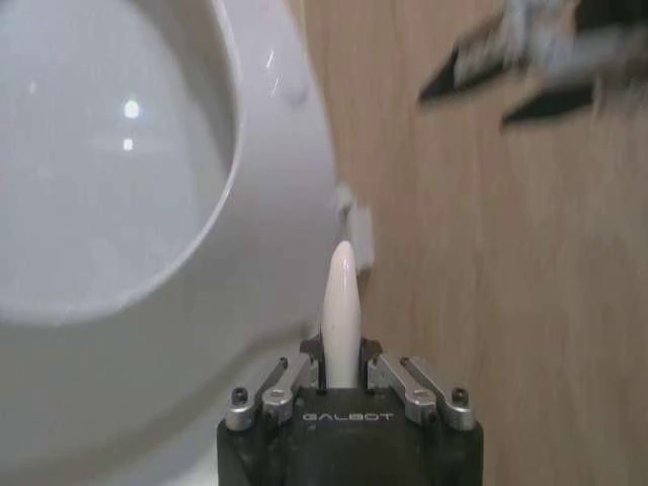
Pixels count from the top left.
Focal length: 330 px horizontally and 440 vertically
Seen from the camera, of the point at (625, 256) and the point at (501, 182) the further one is the point at (501, 182).
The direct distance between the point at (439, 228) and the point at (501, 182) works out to 109mm.
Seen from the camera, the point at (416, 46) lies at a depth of 558mm.
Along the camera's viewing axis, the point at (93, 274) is 237mm out.
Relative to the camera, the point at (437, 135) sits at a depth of 533mm.
